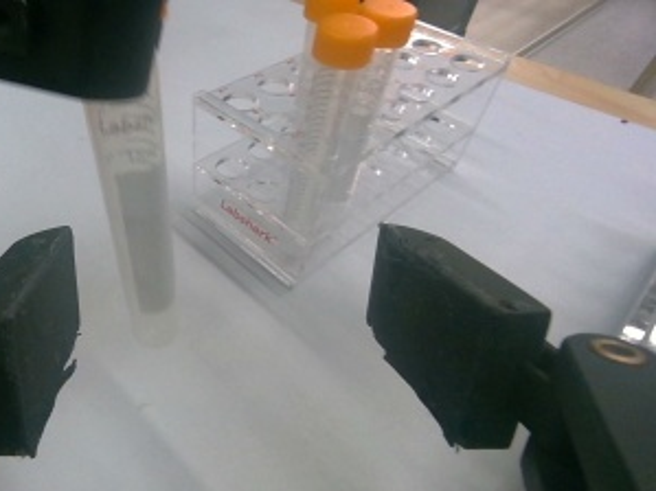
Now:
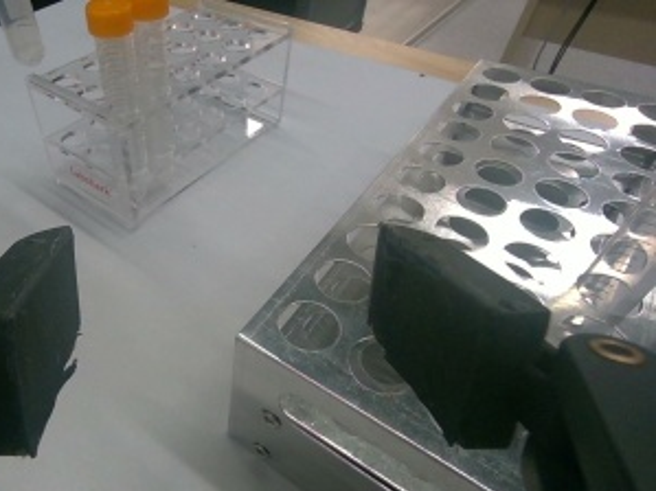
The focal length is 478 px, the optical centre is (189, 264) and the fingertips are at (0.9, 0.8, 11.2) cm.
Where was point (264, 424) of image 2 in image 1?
out of view
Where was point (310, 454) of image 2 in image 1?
out of view
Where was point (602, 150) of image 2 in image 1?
out of view
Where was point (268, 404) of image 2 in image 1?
out of view
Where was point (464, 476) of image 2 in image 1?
out of view
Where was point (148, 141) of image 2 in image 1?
[333, 189]
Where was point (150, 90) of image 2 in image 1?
[354, 132]
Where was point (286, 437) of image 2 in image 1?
out of view
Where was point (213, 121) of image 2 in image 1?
[399, 167]
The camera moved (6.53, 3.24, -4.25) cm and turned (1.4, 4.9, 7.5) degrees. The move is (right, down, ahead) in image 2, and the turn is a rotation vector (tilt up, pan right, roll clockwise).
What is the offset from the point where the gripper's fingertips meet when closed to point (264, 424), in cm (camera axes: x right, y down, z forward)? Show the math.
Same point in image 1: out of view, so can't triangulate
Depth: about 17.1 cm
Right of the camera = (x - centre x) * depth / focal length = (264 - 189) * 17.1 / 478 = 2.7 cm
Down from the camera = (y - centre y) * depth / focal length = (424 - 264) * 17.1 / 478 = 5.7 cm
Offset = (right, down, depth) - fingertips = (2.7, 5.7, 17.1) - (0.9, 0.8, 11.2) = (1.8, 4.9, 5.9) cm
Between the fingers? no
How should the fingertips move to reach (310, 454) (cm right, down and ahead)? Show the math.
Same point in image 1: out of view, so can't triangulate
Depth: about 16.4 cm
Right of the camera = (x - centre x) * depth / focal length = (310 - 189) * 16.4 / 478 = 4.2 cm
Down from the camera = (y - centre y) * depth / focal length = (454 - 264) * 16.4 / 478 = 6.5 cm
Offset = (right, down, depth) - fingertips = (4.2, 6.5, 16.4) - (0.9, 0.8, 11.2) = (3.3, 5.7, 5.2) cm
Between the fingers? no
